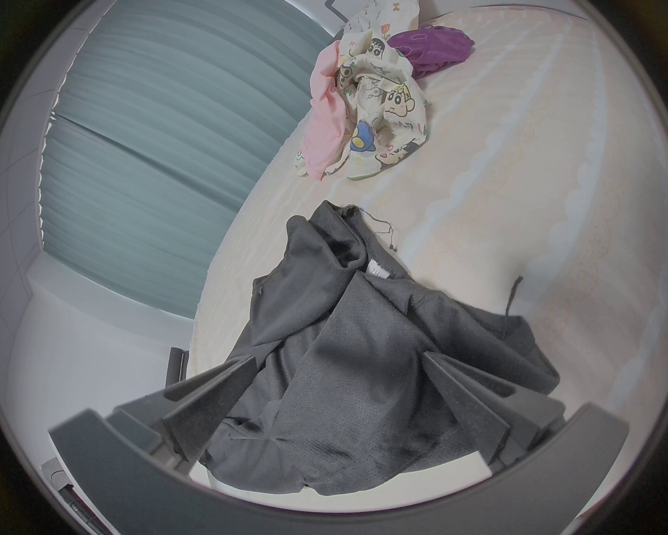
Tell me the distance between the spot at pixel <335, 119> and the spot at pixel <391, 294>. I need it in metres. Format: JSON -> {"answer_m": 0.238}
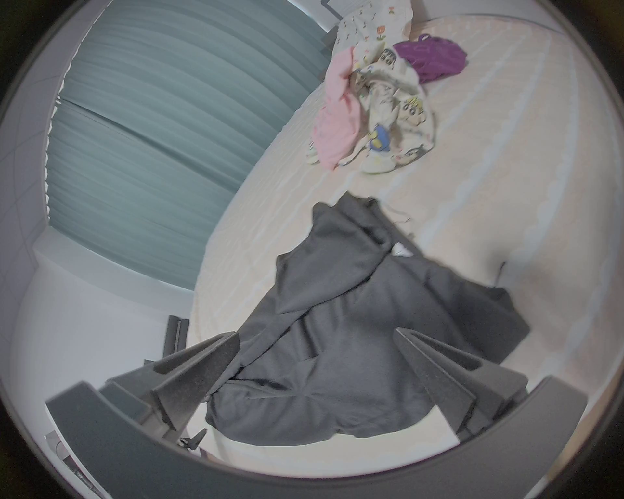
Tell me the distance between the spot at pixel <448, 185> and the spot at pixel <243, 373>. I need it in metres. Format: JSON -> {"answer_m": 0.415}
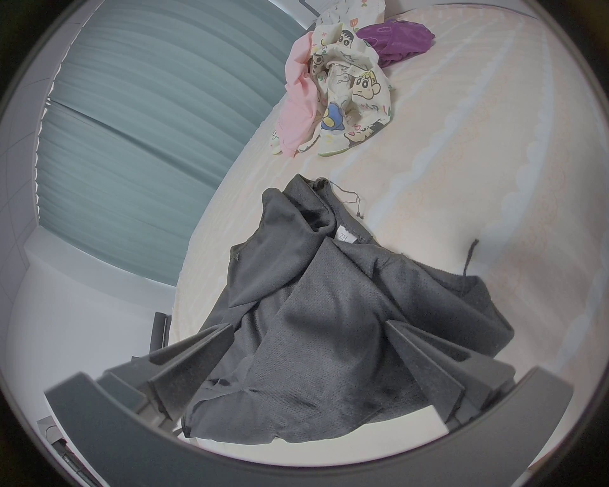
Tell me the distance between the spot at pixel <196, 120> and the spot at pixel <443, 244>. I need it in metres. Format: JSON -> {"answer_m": 1.665}
